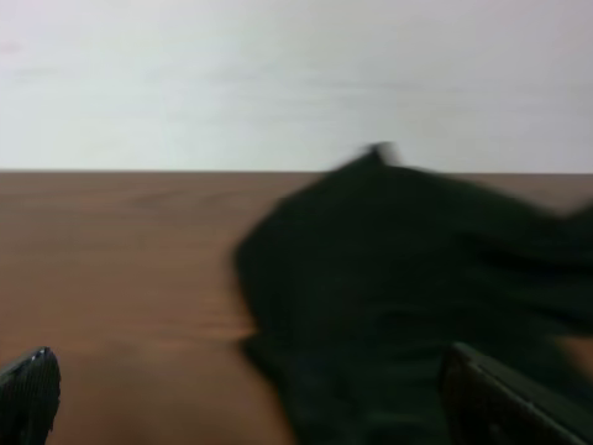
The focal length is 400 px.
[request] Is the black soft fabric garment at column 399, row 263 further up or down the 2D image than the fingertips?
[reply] Up.
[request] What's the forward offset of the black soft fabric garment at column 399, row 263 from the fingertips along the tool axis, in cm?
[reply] 29.4 cm.
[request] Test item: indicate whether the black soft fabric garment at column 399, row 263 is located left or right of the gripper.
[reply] Right.
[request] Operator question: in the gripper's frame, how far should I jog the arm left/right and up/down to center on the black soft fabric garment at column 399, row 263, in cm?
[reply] Right: 16.9 cm and down: 15.4 cm.
